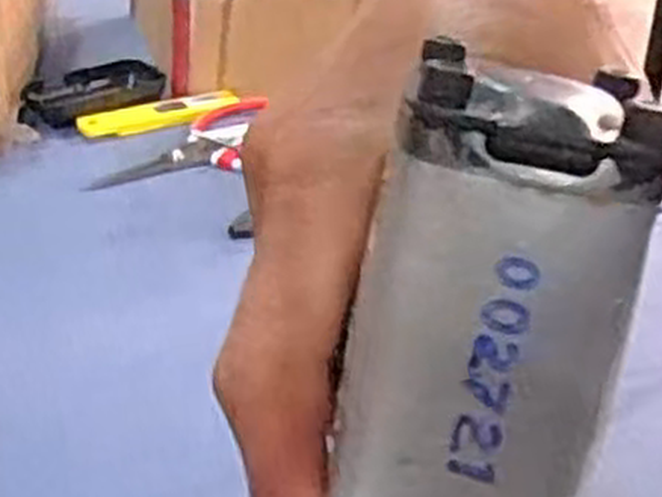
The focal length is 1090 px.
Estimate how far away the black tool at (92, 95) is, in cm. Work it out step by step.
Edge pixels: (19, 117), (162, 73)
Physical span across the line of sight ~ 11.9 cm
Span in pixels = sqrt((162 - 19)**2 + (117 - 73)**2) = 150 px
Depth = focal length * physical span / span in pixels = 1090 * 11.9 / 150 = 86.5 cm
